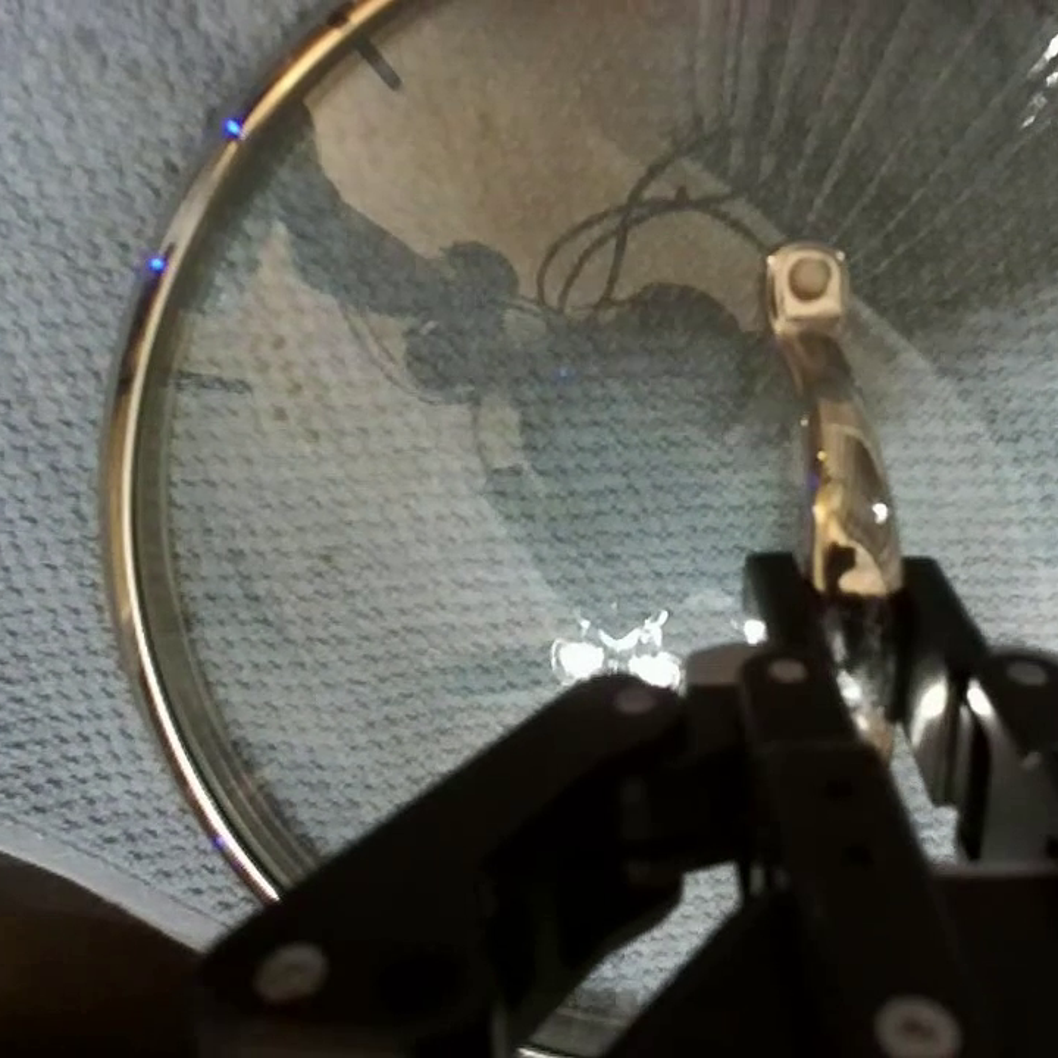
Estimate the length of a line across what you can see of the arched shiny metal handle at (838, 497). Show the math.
Physical size: about 1.2 cm
Opposite edges: (806, 502), (887, 492)
Size in the image = sqrt((887 - 806)^2 + (502 - 492)^2) = 82 px
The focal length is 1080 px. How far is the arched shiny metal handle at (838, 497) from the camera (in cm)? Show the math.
Depth = focal length * physical size / size in the image = 1080 * 1.2 / 82 = 15.8 cm
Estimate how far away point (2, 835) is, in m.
0.222
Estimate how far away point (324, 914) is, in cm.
8.9
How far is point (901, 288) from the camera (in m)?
0.220
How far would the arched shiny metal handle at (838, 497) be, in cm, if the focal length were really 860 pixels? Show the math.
Depth = focal length * physical size / size in the image = 860 * 1.2 / 82 = 12.6 cm
